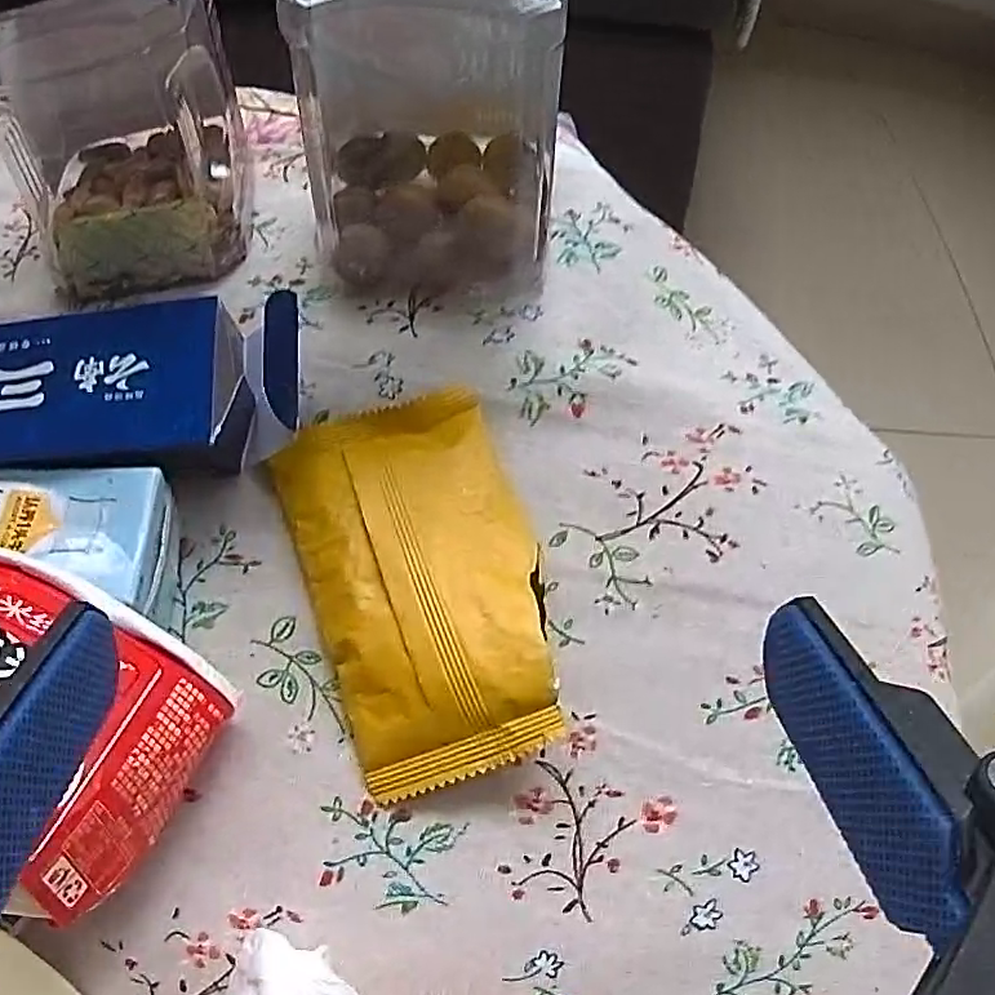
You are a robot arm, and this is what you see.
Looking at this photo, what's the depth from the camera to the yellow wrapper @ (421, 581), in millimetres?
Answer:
226 millimetres.
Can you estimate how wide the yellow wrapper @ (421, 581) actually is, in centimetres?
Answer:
I'd say 7.0 centimetres.
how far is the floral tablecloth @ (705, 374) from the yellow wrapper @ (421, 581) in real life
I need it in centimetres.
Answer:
Best guess: 14.7 centimetres.
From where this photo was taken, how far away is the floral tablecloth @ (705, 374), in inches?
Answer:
It's 12.0 inches away.
